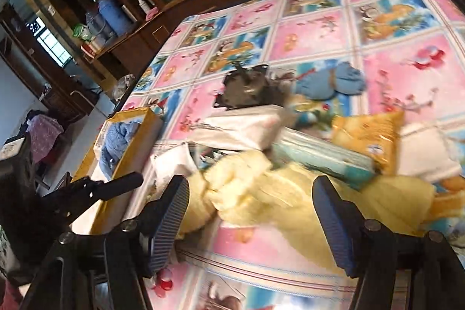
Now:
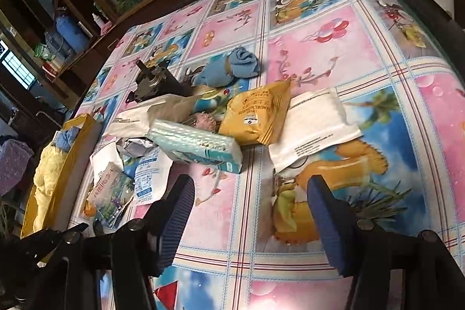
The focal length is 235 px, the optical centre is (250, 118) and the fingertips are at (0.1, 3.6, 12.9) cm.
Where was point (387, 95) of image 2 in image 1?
out of view
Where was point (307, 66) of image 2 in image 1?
[408, 92]
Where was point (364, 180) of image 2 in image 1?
[461, 212]
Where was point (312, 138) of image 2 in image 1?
[424, 170]
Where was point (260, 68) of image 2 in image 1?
[362, 87]
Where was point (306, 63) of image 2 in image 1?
[408, 89]
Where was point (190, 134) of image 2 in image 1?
[330, 149]
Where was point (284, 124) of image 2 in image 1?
[398, 153]
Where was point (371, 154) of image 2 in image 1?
out of view
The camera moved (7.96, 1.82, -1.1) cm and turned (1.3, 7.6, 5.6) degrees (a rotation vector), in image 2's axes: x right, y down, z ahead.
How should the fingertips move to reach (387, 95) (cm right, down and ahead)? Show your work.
In image 1: out of view, so can't triangulate
Estimated depth ~ 17.2 cm
Right of the camera ~ 11.5 cm
Down from the camera ~ -2.0 cm
Offset = (right, down, depth) - fingertips = (11.5, -2.0, 17.2) - (0.1, 3.6, 12.9) = (11.4, -5.6, 4.3) cm
Between the fingers? no
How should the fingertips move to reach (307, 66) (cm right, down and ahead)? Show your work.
In image 1: (408, 92)
Lens distortion: too large to triangulate
Estimated depth ~ 24.7 cm
Right of the camera ~ 6.2 cm
Down from the camera ~ -5.7 cm
Offset = (right, down, depth) - fingertips = (6.2, -5.7, 24.7) - (0.1, 3.6, 12.9) = (6.1, -9.3, 11.8) cm
Between the fingers? no
